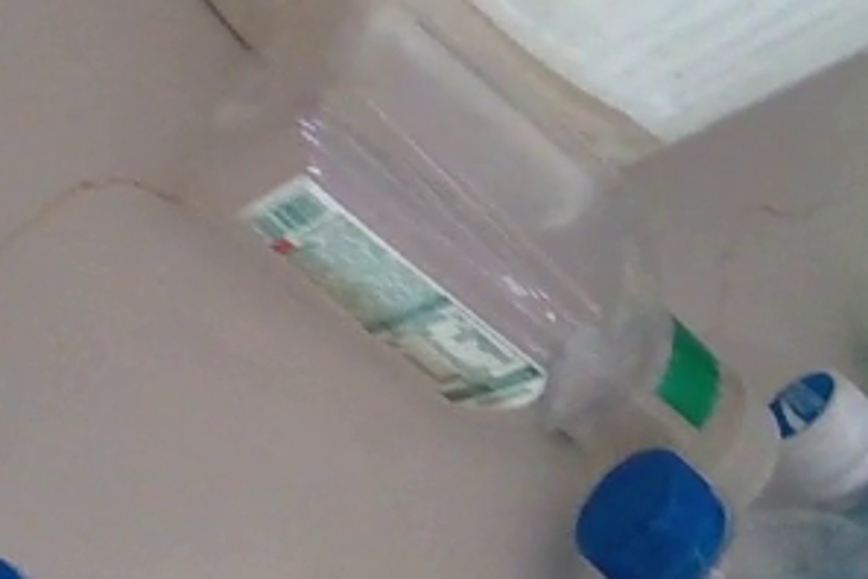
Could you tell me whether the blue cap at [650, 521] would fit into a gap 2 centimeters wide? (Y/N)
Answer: N
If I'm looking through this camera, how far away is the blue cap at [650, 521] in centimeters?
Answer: 25.5 centimeters
